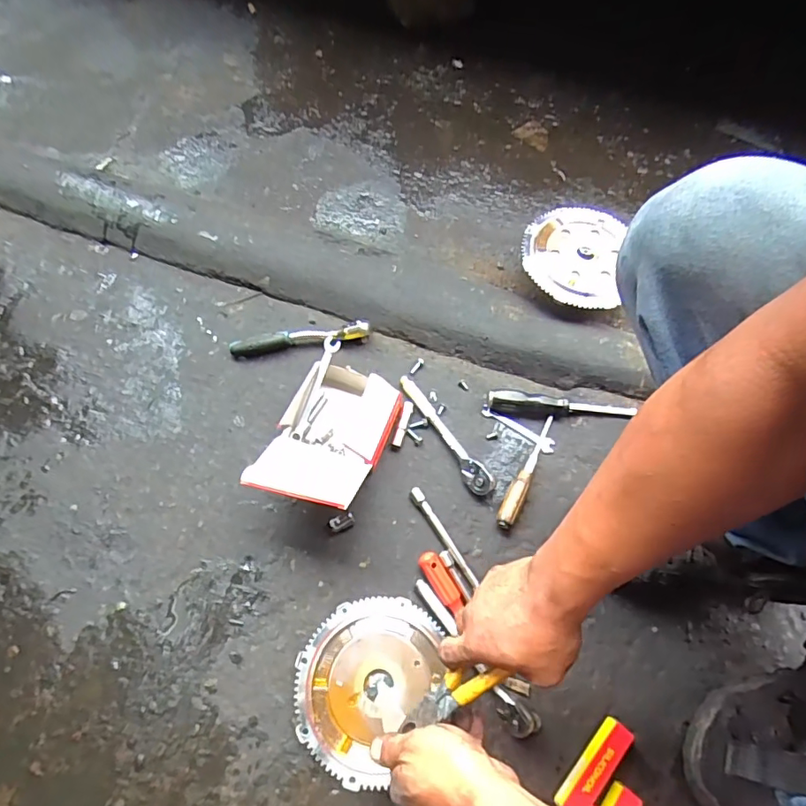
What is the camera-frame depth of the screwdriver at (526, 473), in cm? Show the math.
Edges: (550, 415), (501, 529)
Actual size across the line of sight: about 16.5 cm
Size in pixels = sqrt((550 - 501)^2 + (529 - 415)^2) = 124 px
Focal length: about 510 px
Distance from the camera = focal length * actual size / size in pixels = 510 * 16.5 / 124 = 67.9 cm
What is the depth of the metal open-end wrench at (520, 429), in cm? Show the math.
Edges: (483, 406), (553, 450)
Actual size across the line of sight: about 11.7 cm
Size in pixels = sqrt((553 - 483)^2 + (450 - 406)^2) = 83 px
Distance from the camera = focal length * actual size / size in pixels = 510 * 11.7 / 83 = 71.9 cm
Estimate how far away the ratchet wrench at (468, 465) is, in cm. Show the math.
Edges: (399, 383), (490, 495)
Actual size across the line of sight: about 19.7 cm
Size in pixels = sqrt((490 - 399)^2 + (495 - 383)^2) = 144 px
Distance from the camera = focal length * actual size / size in pixels = 510 * 19.7 / 144 = 69.8 cm
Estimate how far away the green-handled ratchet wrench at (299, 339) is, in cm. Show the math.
Edges: (228, 350), (370, 328)
Actual size across the line of sight: about 21.0 cm
Size in pixels = sqrt((370 - 228)^2 + (350 - 328)^2) = 144 px
Distance from the camera = focal length * actual size / size in pixels = 510 * 21.0 / 144 = 74.4 cm
